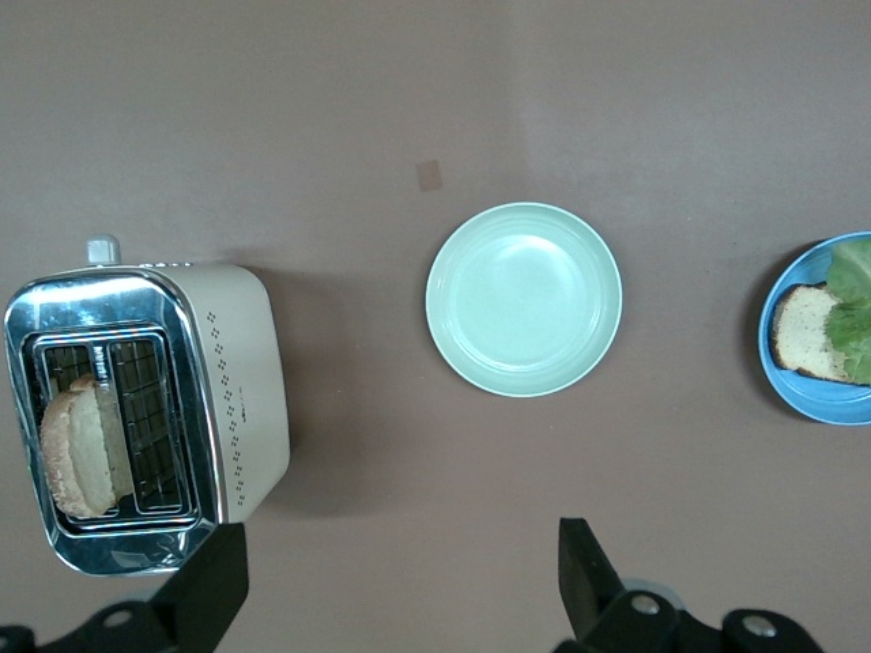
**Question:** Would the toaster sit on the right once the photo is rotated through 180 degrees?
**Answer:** yes

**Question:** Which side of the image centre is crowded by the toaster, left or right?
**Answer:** left

